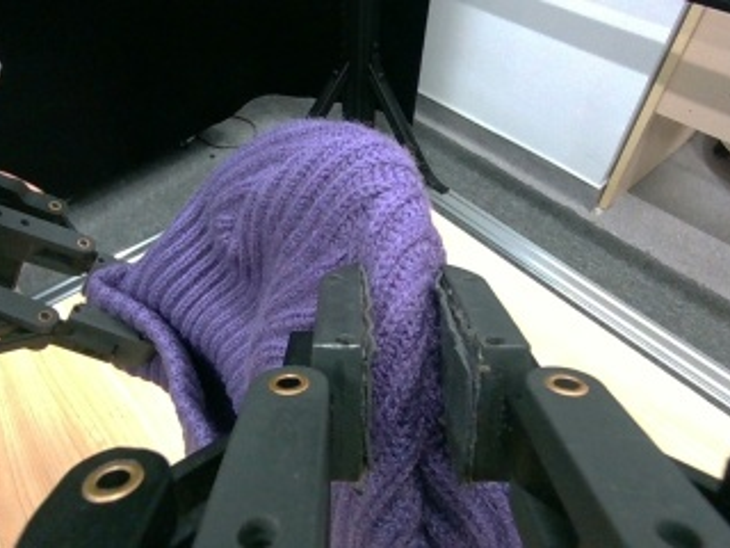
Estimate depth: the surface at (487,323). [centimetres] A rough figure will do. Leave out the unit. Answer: 8
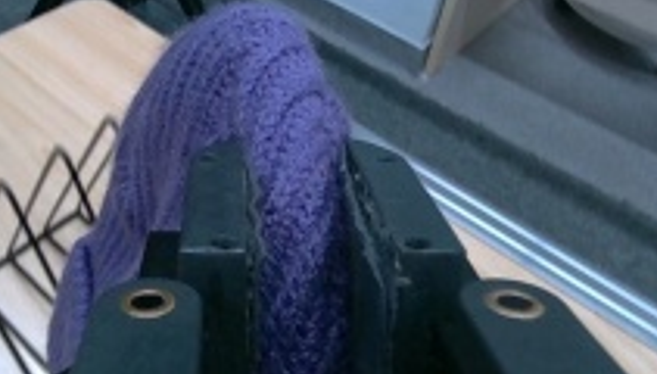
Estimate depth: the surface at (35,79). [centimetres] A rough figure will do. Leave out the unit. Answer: 59
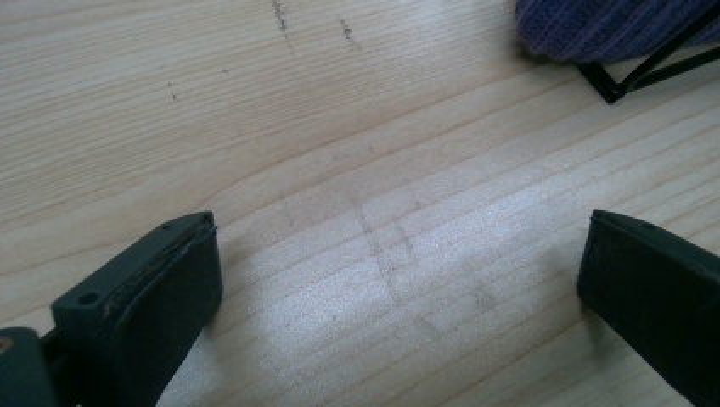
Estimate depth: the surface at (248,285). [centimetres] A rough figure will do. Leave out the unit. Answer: 10
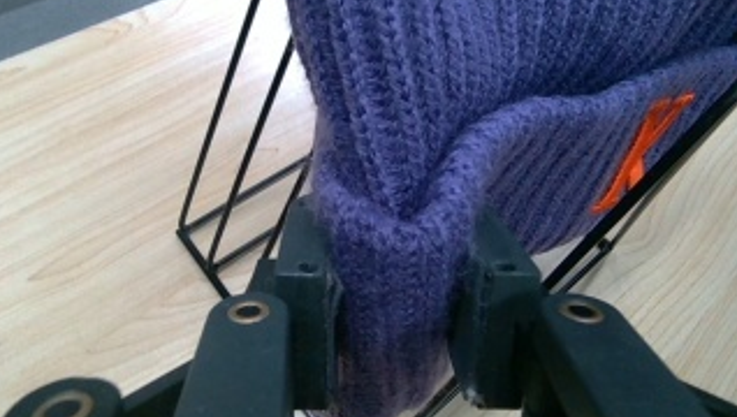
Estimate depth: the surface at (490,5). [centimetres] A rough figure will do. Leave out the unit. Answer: 8
